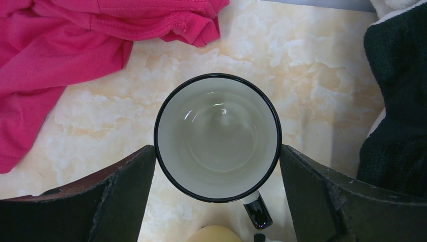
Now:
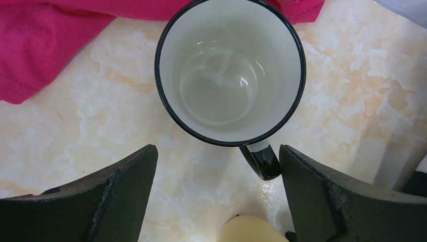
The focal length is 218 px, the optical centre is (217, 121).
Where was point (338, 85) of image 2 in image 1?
[264, 84]
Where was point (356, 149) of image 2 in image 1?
[301, 138]
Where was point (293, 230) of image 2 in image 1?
[264, 231]
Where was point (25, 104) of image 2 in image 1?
[14, 171]
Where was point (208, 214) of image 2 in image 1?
[176, 232]
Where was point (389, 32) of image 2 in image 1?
[299, 22]
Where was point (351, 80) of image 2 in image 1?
[275, 76]
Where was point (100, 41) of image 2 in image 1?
[59, 107]
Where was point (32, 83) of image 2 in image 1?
[14, 154]
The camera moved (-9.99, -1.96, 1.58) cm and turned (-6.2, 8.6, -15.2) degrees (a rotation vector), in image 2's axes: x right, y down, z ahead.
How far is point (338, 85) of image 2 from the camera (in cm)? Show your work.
Match in image 1: (264, 84)
Lens distortion: small
Without the rotation = (264, 84) rotated by (6.2, -8.6, 15.2) degrees = (243, 70)
Disparity in x = 243 − 338 = -95 px
Pixels from centre = 243 − 217 = 26 px
Depth = (focal length × move right − pixels from centre × move ahead) / disparity = (218 × (-9.99) − 26 × 1.58) / (-95) = (-2177.82 − 41.08) / (-95) = -2218.9 / (-95) = 23.4 cm
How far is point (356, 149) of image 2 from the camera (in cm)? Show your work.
Match in image 1: (301, 138)
Lens distortion: small
Without the rotation = (301, 138) rotated by (6.2, -8.6, 15.2) degrees = (261, 131)
Disparity in x = 261 − 356 = -95 px
Pixels from centre = 261 − 217 = 44 px
Depth = (focal length × move right − pixels from centre × move ahead) / disparity = (218 × (-9.99) − 44 × 1.58) / (-95) = (-2177.82 − 69.52) / (-95) = -2247.34 / (-95) = 23.7 cm
